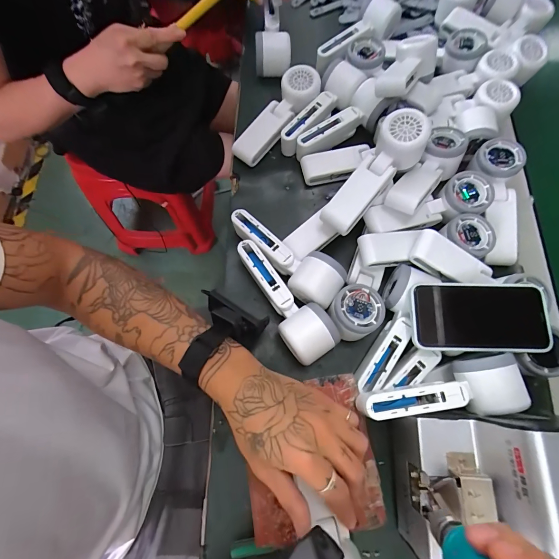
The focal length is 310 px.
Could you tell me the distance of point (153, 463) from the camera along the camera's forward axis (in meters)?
0.455

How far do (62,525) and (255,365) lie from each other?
0.715ft

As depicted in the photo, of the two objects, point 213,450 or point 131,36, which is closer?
point 213,450

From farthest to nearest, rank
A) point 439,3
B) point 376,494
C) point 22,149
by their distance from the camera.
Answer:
point 22,149 > point 439,3 > point 376,494

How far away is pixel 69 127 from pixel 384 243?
1.900 feet

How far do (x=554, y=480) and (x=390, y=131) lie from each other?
1.182 feet

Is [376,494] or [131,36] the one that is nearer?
[376,494]

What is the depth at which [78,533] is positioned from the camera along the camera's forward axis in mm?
303

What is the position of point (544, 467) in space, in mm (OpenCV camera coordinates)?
(195, 138, 226)

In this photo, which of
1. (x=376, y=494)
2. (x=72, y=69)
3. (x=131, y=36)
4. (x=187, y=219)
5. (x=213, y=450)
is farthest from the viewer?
(x=187, y=219)

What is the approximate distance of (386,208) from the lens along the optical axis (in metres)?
0.396

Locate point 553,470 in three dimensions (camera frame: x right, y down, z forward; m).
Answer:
(0.200, 0.139, 0.225)

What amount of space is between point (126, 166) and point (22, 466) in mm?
555

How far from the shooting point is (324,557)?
22.0 centimetres

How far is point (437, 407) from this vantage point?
0.979 ft

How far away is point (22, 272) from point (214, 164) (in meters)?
0.485

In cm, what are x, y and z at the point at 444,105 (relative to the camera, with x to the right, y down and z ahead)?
(24.3, -25.6, 45.4)

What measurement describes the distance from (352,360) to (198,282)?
39.48 inches

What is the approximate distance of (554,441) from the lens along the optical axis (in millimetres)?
230

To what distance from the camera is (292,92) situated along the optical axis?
17.39 inches

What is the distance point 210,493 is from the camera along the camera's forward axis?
347 millimetres

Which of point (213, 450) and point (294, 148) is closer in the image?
point (213, 450)

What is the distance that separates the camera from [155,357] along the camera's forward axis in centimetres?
31.6
